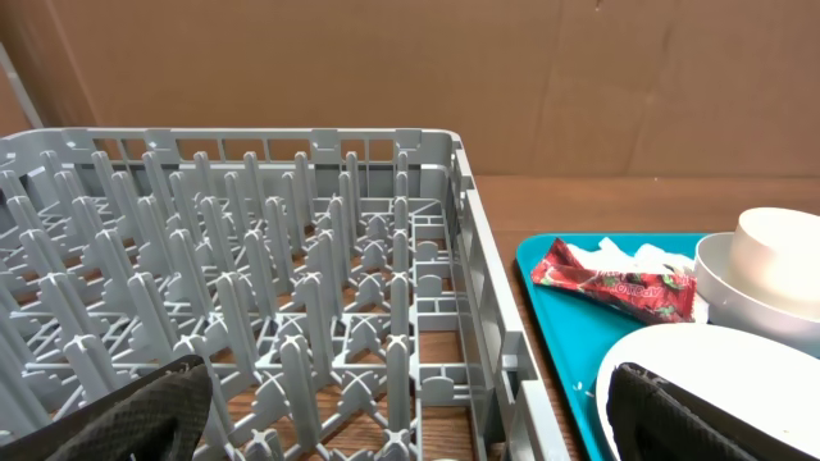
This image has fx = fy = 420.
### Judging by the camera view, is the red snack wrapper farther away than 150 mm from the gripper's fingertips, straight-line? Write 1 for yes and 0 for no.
1

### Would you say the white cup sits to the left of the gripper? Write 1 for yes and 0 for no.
0

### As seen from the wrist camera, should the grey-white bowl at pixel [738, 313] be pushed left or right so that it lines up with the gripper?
Left

